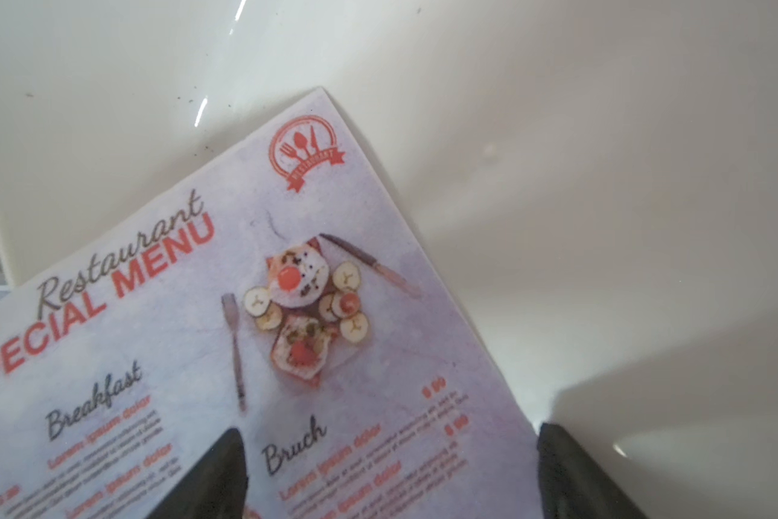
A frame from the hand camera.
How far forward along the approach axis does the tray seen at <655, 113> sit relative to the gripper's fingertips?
Around 0.5 in to go.
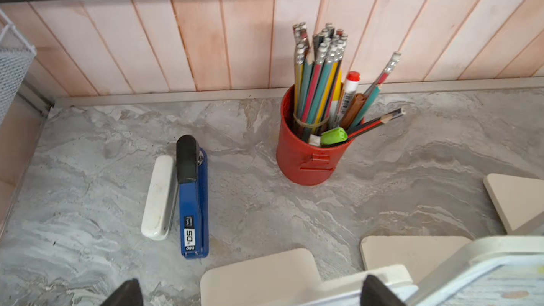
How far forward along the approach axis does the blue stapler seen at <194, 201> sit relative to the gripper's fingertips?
Around 7.7 in to go.
